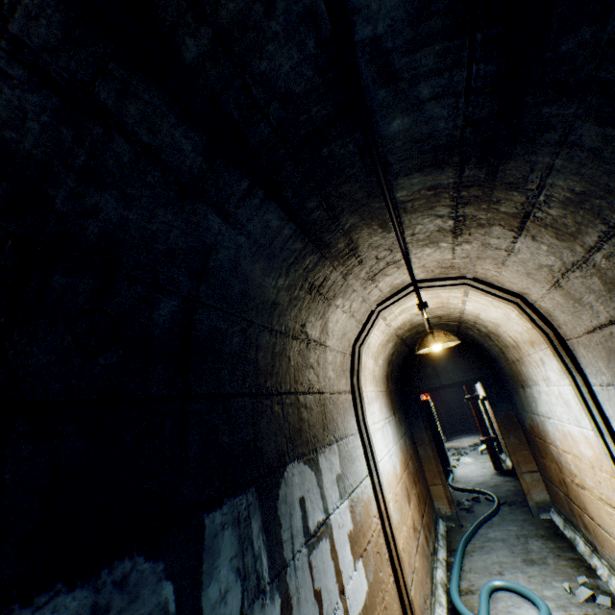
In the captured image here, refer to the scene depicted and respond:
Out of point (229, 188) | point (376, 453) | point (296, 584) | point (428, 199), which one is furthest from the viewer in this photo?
point (376, 453)

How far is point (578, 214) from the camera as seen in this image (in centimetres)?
133

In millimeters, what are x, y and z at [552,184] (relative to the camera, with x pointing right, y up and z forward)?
(1016, 513, 1277)

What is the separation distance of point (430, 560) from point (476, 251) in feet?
12.2

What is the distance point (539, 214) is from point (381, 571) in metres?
2.45

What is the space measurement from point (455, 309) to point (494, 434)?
21.7ft

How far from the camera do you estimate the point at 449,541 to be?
4625mm

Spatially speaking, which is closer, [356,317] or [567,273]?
[567,273]

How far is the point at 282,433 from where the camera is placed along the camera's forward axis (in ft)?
4.96

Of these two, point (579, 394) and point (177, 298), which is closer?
point (177, 298)

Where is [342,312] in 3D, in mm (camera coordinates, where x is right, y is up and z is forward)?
(273, -41, 2395)

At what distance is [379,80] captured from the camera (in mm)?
987

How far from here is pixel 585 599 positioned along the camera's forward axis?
9.55 feet

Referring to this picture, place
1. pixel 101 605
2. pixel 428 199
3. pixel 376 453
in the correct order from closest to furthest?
pixel 101 605
pixel 428 199
pixel 376 453

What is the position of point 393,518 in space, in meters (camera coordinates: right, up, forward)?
(0.78, -1.92, 2.80)

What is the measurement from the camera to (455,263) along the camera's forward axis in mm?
2418

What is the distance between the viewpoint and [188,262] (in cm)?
104

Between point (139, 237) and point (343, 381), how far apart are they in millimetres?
2089

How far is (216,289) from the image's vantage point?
3.85ft

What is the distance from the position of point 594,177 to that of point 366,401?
2602mm

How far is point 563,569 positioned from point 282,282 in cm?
467

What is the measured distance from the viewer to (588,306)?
1.74 m
